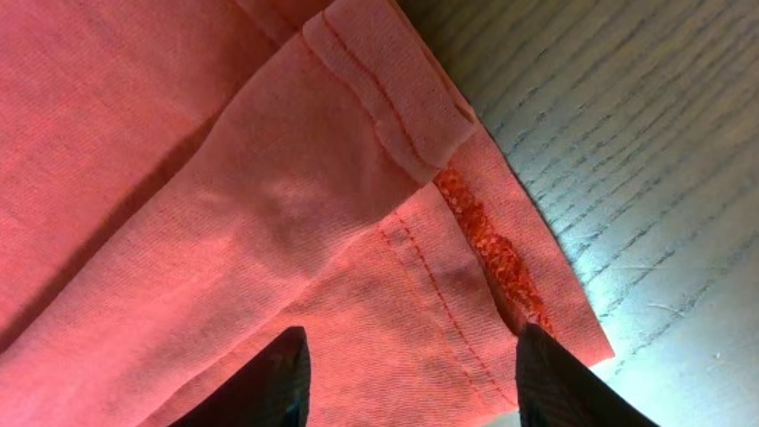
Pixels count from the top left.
[INFO] the red cloth @ (137, 286) left-right relation to gripper: left
[INFO] the red cloth @ (137, 286) depth along approach from fingertips (centimeters): 2.8
